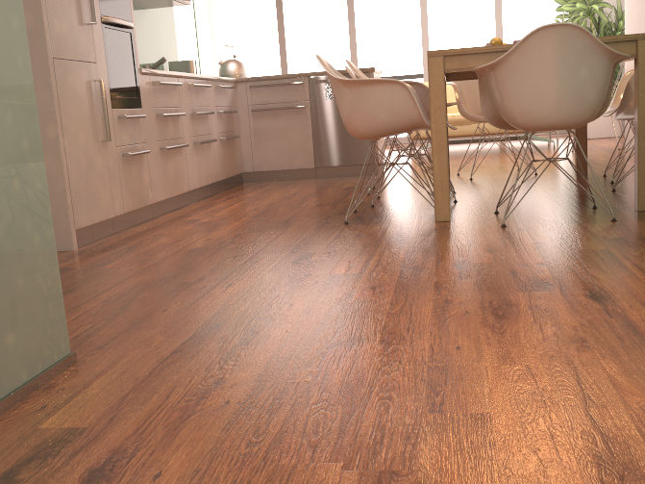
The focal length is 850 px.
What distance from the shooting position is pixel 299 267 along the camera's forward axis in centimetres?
321

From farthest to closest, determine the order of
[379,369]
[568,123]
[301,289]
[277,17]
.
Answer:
[277,17]
[568,123]
[301,289]
[379,369]

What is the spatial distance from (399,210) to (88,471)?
11.3 ft

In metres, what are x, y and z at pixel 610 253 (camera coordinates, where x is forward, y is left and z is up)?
(3.03, -1.03, -0.04)

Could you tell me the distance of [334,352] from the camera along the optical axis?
80.1 inches

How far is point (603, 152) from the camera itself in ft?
26.3

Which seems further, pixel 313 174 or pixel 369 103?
pixel 313 174

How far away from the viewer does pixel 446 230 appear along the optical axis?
386cm

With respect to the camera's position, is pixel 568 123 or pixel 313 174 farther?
pixel 313 174

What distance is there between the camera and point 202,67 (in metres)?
9.03

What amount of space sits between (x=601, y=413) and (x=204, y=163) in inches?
200

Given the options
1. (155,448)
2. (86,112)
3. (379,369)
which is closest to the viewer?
(155,448)

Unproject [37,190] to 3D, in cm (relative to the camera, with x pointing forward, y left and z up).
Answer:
(199, 66, 12)

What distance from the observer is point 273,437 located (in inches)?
59.9

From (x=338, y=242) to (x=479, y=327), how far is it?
1.61 m

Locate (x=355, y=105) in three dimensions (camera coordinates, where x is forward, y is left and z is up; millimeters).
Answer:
(4259, -163, 677)

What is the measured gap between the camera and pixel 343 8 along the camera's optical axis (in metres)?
12.2

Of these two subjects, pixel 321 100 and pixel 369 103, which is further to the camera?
pixel 321 100

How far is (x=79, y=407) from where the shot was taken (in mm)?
1767

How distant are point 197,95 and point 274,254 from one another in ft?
9.87

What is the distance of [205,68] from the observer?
9.13 meters

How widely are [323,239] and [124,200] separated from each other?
4.69 feet

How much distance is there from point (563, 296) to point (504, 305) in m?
0.19
